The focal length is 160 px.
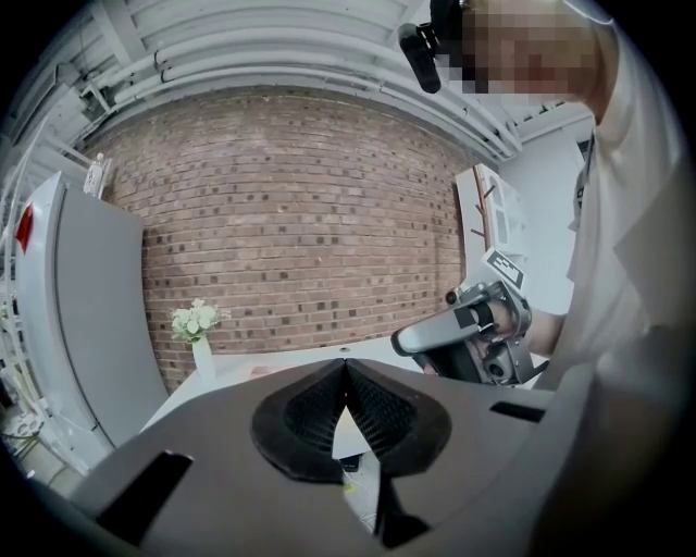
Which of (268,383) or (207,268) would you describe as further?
(207,268)

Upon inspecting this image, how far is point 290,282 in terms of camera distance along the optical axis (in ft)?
2.694

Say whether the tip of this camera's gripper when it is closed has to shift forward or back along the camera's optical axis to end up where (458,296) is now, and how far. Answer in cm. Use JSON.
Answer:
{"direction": "forward", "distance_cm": 7.1}

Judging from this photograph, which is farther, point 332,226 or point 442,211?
point 442,211

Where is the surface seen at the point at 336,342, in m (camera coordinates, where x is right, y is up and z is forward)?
(-0.051, -0.360, 0.904)

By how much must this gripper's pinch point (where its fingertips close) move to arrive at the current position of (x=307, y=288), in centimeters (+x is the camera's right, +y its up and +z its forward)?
(-20.9, 0.4, 73.8)

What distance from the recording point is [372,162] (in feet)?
3.084

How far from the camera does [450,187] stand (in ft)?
3.834

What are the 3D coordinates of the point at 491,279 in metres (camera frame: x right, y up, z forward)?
(0.156, 0.000, 0.142)

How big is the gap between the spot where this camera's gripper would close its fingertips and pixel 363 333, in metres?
0.894

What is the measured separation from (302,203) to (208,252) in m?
0.558

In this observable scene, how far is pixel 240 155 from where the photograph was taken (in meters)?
0.700

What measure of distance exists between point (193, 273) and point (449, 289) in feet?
5.533

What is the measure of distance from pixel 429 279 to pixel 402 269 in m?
0.244

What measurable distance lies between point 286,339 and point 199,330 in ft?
1.472

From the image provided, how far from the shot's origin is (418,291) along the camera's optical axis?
1066mm

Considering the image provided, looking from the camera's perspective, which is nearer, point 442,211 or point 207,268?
point 207,268

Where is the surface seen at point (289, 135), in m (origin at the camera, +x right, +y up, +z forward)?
(-0.336, 0.874, 0.776)

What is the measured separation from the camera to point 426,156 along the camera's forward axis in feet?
3.584

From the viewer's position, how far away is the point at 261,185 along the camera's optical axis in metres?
0.750

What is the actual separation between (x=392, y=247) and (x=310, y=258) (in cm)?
50.4

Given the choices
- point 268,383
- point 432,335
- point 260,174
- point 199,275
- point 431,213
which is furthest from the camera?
point 431,213

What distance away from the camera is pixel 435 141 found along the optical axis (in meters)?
1.141

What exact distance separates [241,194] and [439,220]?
1.330 metres

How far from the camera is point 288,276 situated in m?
0.817

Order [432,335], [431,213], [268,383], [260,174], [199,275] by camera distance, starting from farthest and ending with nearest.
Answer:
[431,213] > [260,174] > [199,275] > [432,335] > [268,383]

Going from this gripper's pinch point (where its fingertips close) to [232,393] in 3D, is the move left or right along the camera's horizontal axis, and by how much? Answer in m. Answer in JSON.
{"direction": "left", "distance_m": 0.060}
